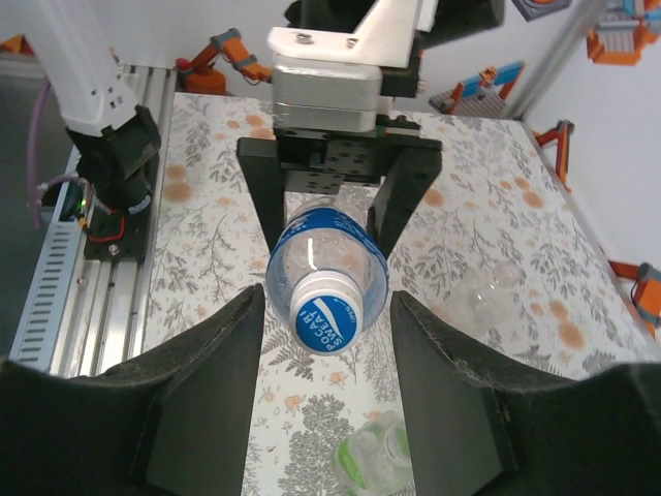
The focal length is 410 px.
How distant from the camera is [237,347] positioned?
106mm

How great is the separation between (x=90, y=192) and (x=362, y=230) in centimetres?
48.9

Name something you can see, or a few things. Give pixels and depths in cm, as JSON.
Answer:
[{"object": "cap", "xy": [327, 316], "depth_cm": 15.8}, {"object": "green bottle", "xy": [374, 455], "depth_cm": 32.1}, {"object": "table", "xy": [207, 269], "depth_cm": 52.8}]

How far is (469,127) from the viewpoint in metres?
0.83

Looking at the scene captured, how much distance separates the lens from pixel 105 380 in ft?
0.21

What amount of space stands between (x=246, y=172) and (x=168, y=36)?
627 millimetres

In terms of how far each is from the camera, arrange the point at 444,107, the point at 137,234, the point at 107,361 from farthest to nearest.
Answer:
the point at 444,107, the point at 137,234, the point at 107,361

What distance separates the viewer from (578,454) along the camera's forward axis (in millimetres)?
43

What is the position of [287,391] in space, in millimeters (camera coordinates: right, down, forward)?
(-51, 165, 462)

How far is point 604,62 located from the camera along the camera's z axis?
0.73m

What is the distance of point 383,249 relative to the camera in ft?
0.85

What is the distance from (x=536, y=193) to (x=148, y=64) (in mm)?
755

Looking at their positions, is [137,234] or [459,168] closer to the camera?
[137,234]

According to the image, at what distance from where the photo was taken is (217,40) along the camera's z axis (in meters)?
0.71

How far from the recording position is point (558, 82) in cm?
83.1

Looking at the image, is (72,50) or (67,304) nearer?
(72,50)

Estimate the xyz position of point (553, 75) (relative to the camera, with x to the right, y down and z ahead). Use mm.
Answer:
(458, -354, 837)

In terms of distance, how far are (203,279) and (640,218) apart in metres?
0.70
